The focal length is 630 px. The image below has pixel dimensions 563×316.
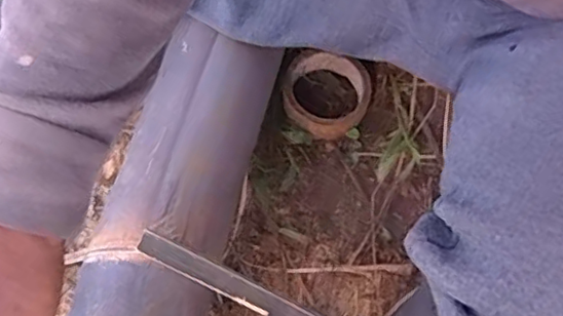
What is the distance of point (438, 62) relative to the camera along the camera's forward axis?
44.8 cm

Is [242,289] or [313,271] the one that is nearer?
[242,289]

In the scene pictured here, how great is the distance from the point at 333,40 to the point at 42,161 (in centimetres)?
29.2

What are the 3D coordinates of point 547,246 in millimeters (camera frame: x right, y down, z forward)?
(67, 23, 161)

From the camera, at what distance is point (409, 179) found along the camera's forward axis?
593 mm

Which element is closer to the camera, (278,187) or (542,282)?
(542,282)

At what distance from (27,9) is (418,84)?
1.417 feet

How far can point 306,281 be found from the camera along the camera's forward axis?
1.841 ft

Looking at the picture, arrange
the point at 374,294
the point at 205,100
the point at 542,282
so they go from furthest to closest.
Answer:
the point at 374,294, the point at 205,100, the point at 542,282

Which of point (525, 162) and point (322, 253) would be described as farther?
point (322, 253)

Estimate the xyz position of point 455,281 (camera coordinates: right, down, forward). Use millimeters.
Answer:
(52, 37, 189)

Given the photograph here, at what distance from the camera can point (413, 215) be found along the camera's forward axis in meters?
0.583

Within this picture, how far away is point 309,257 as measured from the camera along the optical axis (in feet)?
1.868

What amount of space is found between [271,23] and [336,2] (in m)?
0.054

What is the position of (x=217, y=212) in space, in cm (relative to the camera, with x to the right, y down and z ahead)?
(-4.9, 4.2, 47.8)

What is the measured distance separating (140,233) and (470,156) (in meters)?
0.266

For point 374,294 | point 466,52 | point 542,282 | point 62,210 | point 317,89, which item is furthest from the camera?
point 317,89

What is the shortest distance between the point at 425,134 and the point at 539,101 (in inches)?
15.55

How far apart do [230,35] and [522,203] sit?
359 millimetres

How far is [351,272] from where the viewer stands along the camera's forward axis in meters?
0.564

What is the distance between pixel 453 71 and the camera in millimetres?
434

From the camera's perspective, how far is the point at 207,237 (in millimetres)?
467

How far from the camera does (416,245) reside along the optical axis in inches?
8.63
